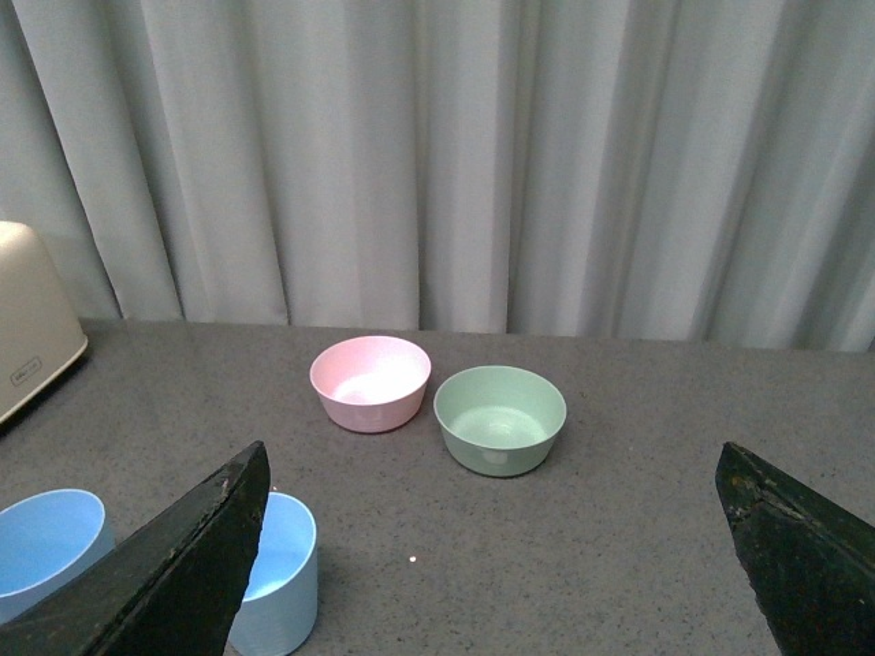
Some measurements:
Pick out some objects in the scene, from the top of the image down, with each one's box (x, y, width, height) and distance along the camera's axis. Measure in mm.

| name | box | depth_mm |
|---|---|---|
| cream toaster | [0, 221, 88, 203] | 570 |
| pink bowl | [310, 336, 121, 97] | 591 |
| green bowl | [433, 366, 134, 111] | 534 |
| light blue cup | [0, 489, 115, 134] | 356 |
| light blue cup | [228, 492, 89, 164] | 309 |

